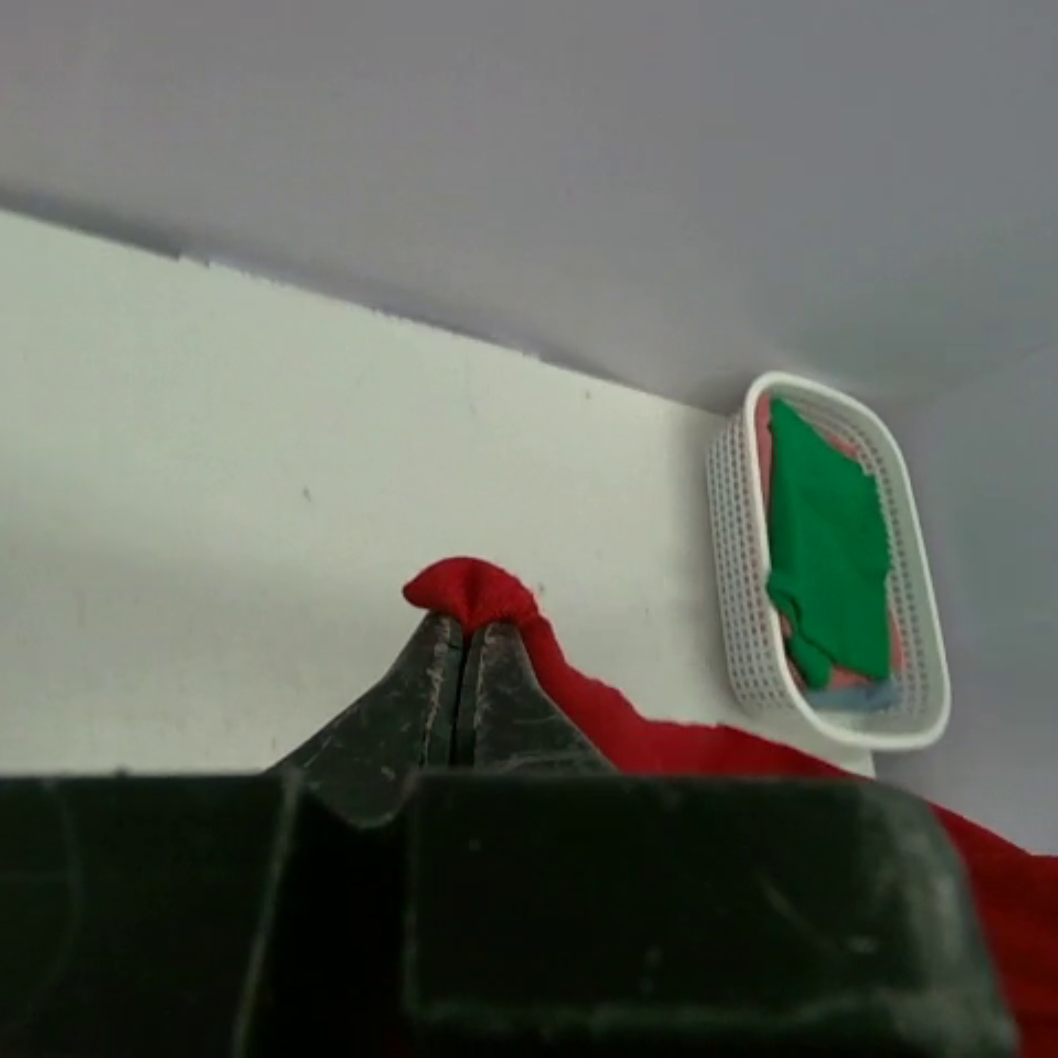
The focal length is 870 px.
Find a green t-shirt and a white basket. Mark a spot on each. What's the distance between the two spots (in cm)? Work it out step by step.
Green t-shirt: at (829, 541), depth ≈ 83.5 cm
White basket: at (737, 578), depth ≈ 78.4 cm
Difference in the image plane ≈ 10.9 cm
Depth difference = 83.5 - 78.4 = 5.1 cm
Total distance = sqrt(difference in the image plane^2 + depth difference^2) = sqrt(10.9^2 + 5.1^2) = 12.0 cm
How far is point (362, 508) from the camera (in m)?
0.66
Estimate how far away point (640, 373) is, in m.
0.85
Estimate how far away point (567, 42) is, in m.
0.50
